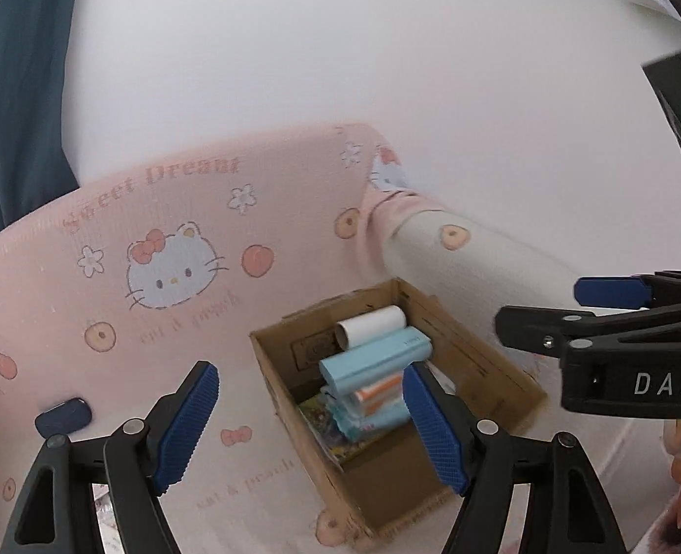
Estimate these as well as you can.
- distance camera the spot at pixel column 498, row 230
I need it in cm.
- ~51.8cm
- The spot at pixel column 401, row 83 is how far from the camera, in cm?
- ~59.9cm
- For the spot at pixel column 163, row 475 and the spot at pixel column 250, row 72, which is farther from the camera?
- the spot at pixel column 250, row 72
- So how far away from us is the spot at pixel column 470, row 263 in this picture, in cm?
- ~46.4cm
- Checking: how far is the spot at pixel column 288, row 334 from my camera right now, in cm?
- ~39.7cm
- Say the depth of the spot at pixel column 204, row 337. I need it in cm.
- ~55.7cm
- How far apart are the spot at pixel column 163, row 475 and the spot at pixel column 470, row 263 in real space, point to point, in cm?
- ~48.9cm
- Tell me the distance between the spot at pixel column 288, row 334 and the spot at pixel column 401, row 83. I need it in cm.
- ~61.3cm
